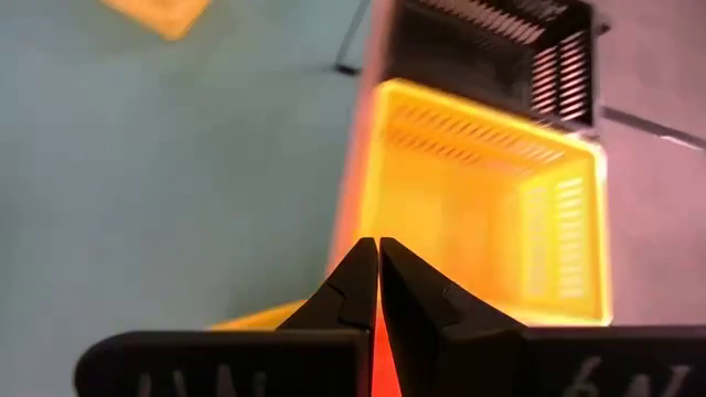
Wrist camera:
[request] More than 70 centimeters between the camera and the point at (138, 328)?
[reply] no
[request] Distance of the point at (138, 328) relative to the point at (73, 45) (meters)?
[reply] Roughly 0.273 meters in a straight line.
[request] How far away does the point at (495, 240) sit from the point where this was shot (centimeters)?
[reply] It's about 25.3 centimeters away.
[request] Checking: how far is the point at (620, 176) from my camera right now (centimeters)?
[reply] Roughly 147.7 centimeters.
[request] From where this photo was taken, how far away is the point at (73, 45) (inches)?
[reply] Its depth is about 13.4 inches.
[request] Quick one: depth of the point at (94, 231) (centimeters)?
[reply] The depth is 31.2 centimeters.
